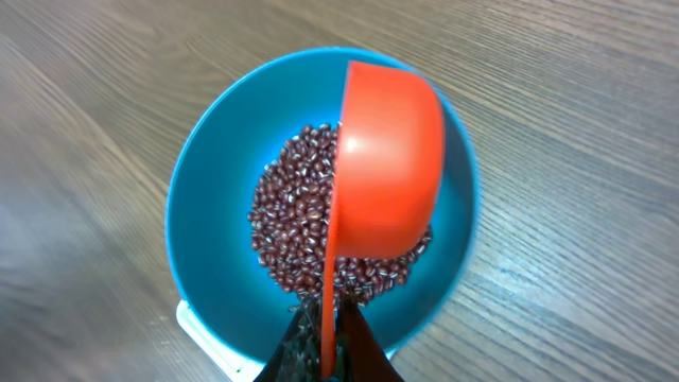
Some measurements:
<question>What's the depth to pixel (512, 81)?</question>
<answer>Measured from the camera, pixel (512, 81) is 26.2 cm away.</answer>
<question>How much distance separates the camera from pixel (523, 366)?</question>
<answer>The estimated depth of pixel (523, 366) from the camera is 21.5 cm.</answer>
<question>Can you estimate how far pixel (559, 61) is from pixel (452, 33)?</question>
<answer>A string stretched from pixel (452, 33) to pixel (559, 61) would measure 8.4 cm.</answer>
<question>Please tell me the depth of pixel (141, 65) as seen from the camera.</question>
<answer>From the viewpoint of this photo, pixel (141, 65) is 37.7 cm away.</answer>
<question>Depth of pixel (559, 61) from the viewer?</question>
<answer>Measured from the camera, pixel (559, 61) is 25.6 cm away.</answer>
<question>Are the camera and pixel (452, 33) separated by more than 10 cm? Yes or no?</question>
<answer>Yes</answer>
